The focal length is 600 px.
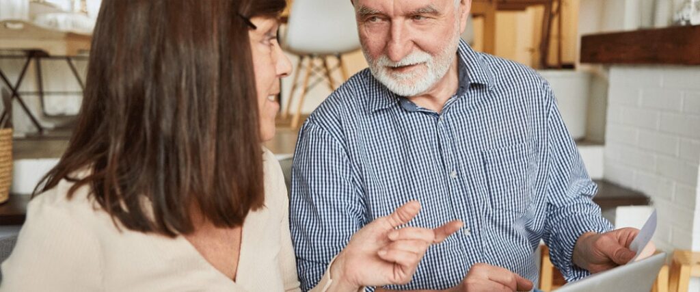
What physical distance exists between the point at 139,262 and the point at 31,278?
5.2 inches

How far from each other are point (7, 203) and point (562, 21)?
441 cm

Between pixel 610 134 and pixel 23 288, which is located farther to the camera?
pixel 610 134

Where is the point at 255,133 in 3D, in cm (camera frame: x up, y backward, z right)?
(2, -85, -14)

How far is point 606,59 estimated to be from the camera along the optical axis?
7.93 ft

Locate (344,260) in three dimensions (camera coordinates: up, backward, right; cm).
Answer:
(-19, -97, -1)

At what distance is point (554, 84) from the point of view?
8.81 ft

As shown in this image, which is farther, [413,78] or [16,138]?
[16,138]

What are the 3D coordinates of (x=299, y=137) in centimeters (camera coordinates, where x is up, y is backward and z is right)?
(2, -138, -12)

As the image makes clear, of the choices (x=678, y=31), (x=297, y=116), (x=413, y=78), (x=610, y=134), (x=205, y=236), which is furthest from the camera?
(x=297, y=116)

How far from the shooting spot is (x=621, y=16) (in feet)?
8.21

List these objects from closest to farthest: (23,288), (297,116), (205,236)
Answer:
1. (23,288)
2. (205,236)
3. (297,116)

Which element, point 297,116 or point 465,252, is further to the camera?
point 297,116

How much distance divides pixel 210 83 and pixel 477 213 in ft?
2.49

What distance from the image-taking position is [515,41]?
6137 mm

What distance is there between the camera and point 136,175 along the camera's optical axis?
79 cm

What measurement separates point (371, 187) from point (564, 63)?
12.6 ft

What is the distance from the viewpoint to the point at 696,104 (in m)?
1.97

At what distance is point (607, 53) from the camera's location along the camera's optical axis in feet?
7.89

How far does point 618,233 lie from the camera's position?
1.15 metres

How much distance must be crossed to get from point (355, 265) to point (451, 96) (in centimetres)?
60

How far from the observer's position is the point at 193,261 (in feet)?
2.83

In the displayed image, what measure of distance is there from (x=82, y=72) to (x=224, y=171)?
2.46m
